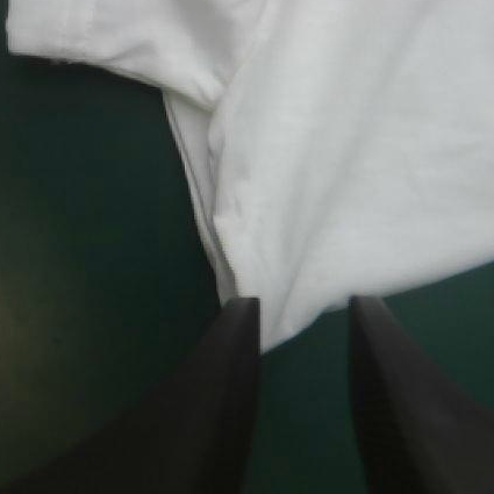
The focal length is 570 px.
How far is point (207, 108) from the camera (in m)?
0.170
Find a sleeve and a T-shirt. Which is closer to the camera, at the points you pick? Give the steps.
Sleeve: pixel (162, 11), depth ≈ 16.5 cm
T-shirt: pixel (399, 111), depth ≈ 18.9 cm
Comparison: 16.5 < 18.9
Closer to the camera: sleeve
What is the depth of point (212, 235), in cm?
17.4
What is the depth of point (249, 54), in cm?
16.5
